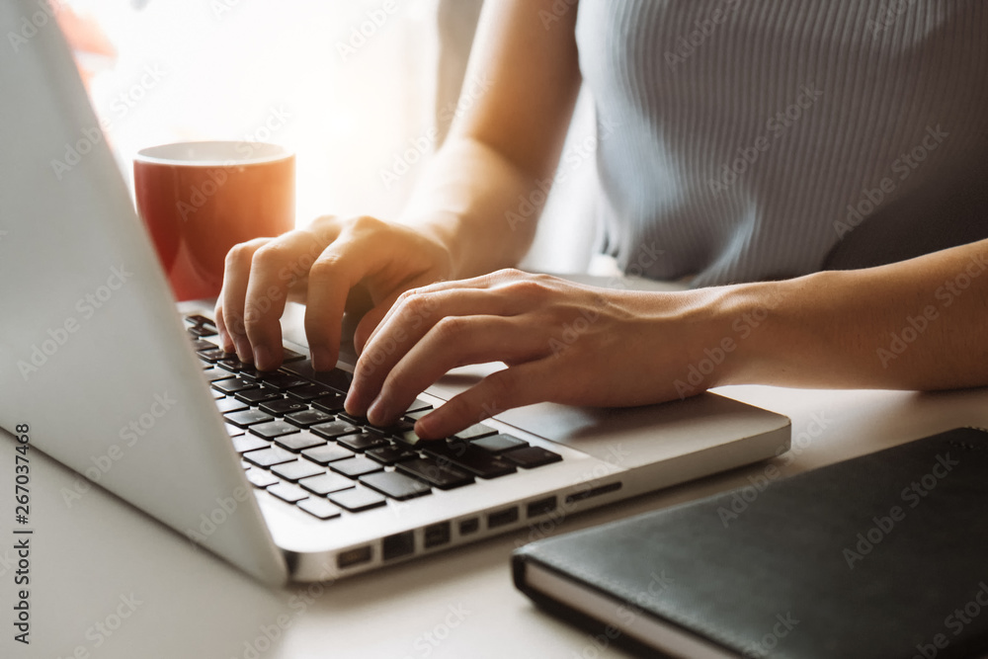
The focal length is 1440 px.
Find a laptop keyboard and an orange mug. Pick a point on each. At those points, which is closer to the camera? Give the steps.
Laptop keyboard: at (340, 443), depth ~ 56.9 cm
Orange mug: at (210, 205), depth ~ 81.8 cm
Comparison: 56.9 < 81.8
Closer to the camera: laptop keyboard
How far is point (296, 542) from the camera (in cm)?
48.9
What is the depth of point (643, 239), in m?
0.994
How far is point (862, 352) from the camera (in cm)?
66.9
